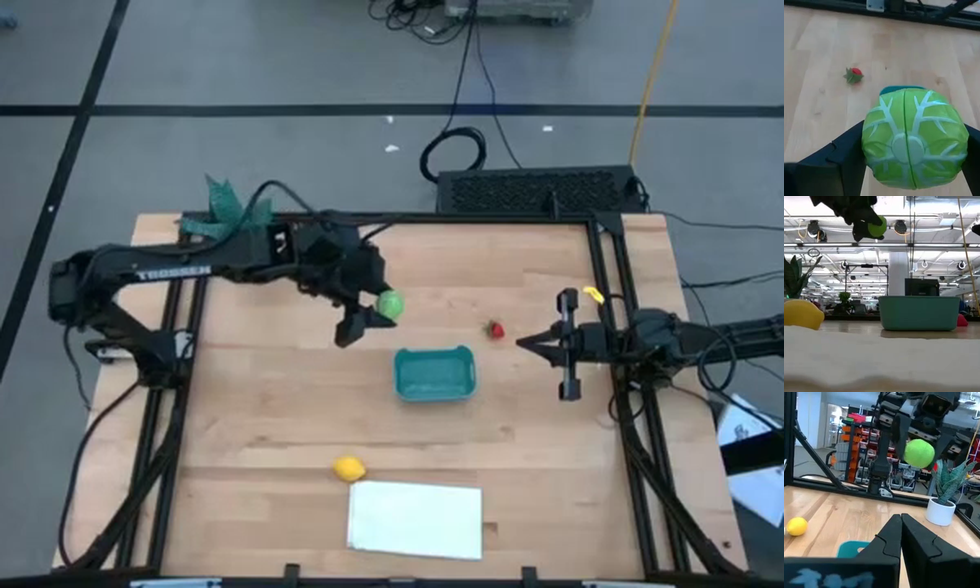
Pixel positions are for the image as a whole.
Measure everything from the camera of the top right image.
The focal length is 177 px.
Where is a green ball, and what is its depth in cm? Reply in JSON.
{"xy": [912, 138], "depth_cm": 7.5}
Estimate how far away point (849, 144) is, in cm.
7.4
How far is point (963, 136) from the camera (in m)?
0.079
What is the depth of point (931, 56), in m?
0.475
